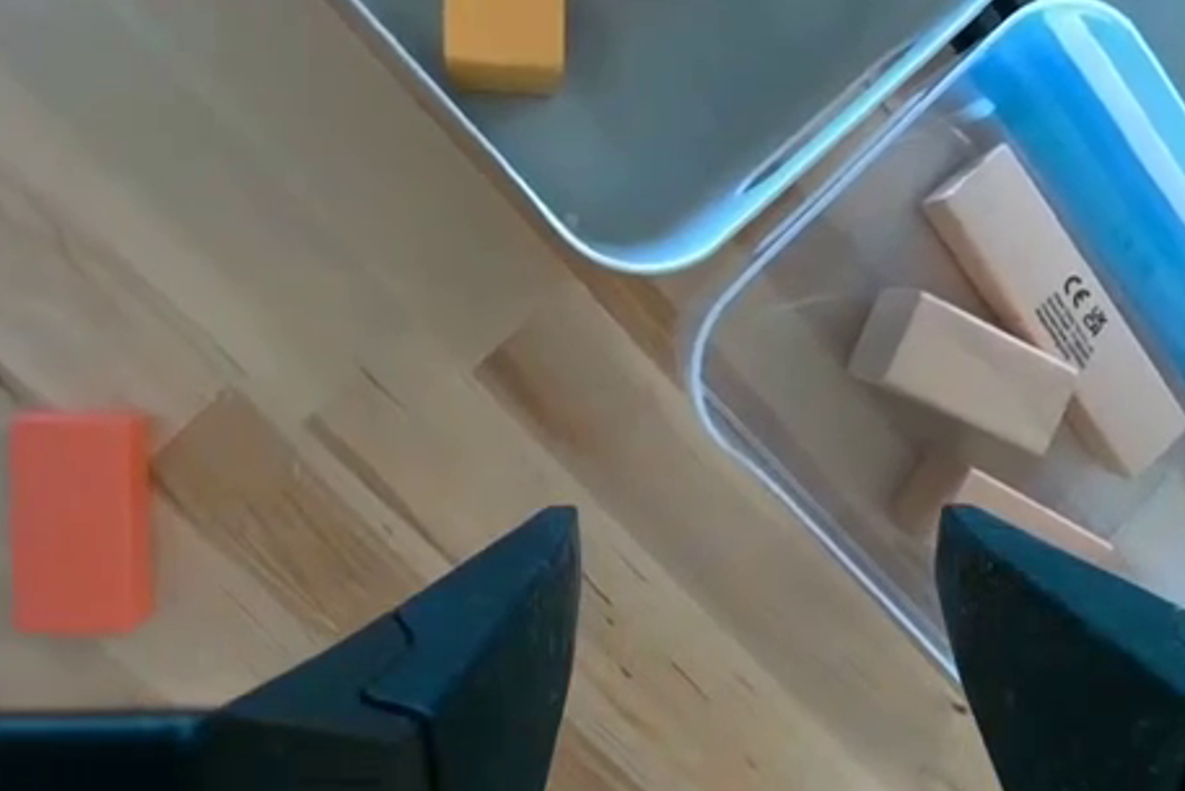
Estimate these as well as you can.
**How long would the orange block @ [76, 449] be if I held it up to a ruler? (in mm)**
61 millimetres

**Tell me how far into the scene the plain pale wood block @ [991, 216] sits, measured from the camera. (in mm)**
264 millimetres

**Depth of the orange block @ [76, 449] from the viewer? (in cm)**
22.5 centimetres

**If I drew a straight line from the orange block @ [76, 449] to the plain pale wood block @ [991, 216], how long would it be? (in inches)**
10.8 inches

